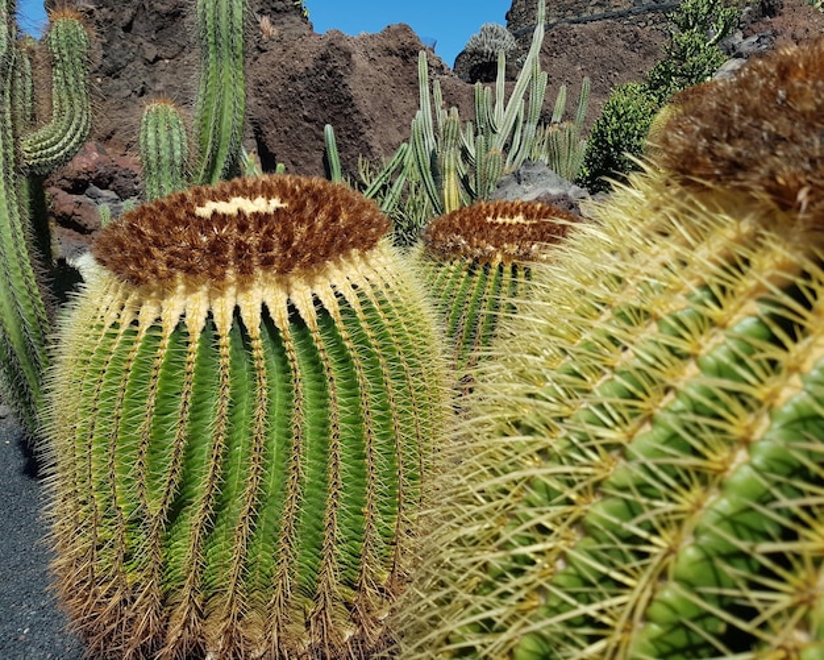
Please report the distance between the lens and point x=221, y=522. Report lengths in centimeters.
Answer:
162.4 centimeters
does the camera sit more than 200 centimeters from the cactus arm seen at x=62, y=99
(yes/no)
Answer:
yes
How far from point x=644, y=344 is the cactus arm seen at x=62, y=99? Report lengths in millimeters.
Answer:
2184 millimeters
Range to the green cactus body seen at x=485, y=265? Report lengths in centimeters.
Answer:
211.3 centimeters
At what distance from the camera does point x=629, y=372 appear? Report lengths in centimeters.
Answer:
126.2 centimeters
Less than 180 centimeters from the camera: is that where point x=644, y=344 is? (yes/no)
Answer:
yes
